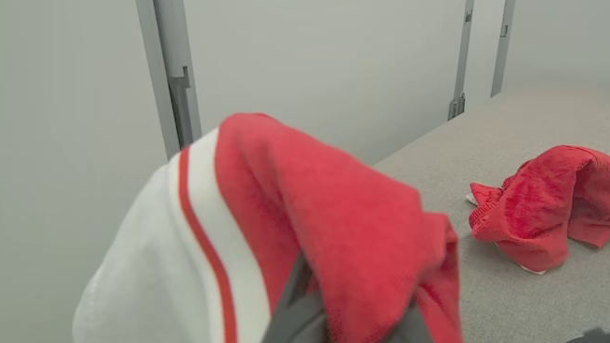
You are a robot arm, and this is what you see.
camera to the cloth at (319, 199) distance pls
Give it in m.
0.084 metres

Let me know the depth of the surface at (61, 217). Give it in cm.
65.8 centimetres

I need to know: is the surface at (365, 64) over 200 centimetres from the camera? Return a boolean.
false

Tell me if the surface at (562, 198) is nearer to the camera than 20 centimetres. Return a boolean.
false

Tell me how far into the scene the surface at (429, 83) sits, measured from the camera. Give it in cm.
140.0 centimetres

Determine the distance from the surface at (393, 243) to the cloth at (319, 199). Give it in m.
0.016 metres

